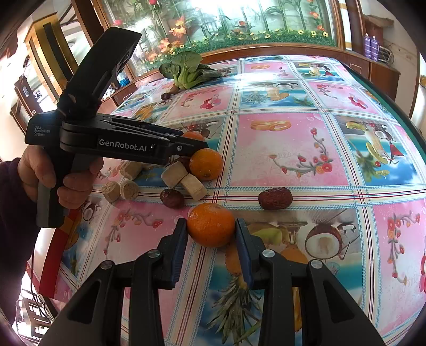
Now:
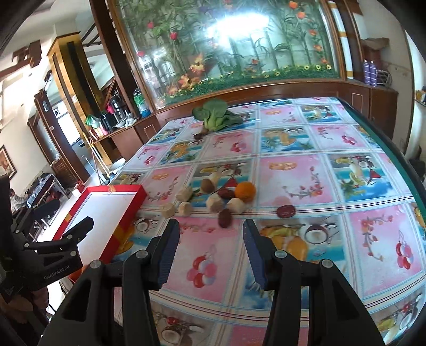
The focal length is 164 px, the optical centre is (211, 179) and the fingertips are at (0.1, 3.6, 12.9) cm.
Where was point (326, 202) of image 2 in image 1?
[338, 184]
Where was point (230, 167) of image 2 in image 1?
[195, 128]
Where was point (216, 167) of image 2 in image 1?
[178, 130]
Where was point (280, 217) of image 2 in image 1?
[265, 208]
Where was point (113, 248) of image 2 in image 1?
[62, 242]
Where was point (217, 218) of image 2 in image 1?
[165, 205]
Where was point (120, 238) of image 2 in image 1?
[68, 228]
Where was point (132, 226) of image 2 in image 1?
[80, 213]
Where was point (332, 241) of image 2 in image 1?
[347, 254]
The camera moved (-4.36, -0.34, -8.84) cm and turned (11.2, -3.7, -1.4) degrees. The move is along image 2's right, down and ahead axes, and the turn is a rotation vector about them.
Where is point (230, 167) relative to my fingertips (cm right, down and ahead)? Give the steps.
Same point in image 1: (195, 128)
Lens distortion: small
With the camera's turn undone = (195, 128) rotated by (-11.2, 3.7, 1.4) degrees = (207, 161)
Shift in x = 207 - 230 = -23 px
Pixels from centre = 207 - 211 = -4 px
Depth = (focal length * move right - pixels from centre * move ahead) / shift = (164 * (-4.36) - (-4) * (-8.84)) / (-23) = (-715.04 - 35.36) / (-23) = -750.4 / (-23) = 32.6 cm
Right of the camera = (x - centre x) * depth / focal length = (230 - 211) * 32.6 / 164 = 3.8 cm
Down from the camera = (y - centre y) * depth / focal length = (167 - 179) * 32.6 / 164 = -2.4 cm
From the fingertips = (right, down, depth) - fingertips = (3.8, -2.4, 32.6) - (0.1, 3.6, 12.9) = (3.7, -6.0, 19.7) cm
Would the fingertips close on that exact spot? no
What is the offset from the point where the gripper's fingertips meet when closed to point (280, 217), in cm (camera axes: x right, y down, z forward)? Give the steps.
Same point in image 1: (265, 208)
Lens distortion: too large to triangulate
Depth by eye: about 20.5 cm
Right of the camera: about 9.5 cm
Down from the camera: about 5.2 cm
From the fingertips = (right, down, depth) - fingertips = (9.5, 5.2, 20.5) - (0.1, 3.6, 12.9) = (9.4, 1.6, 7.6) cm
Would the fingertips close on that exact spot? no
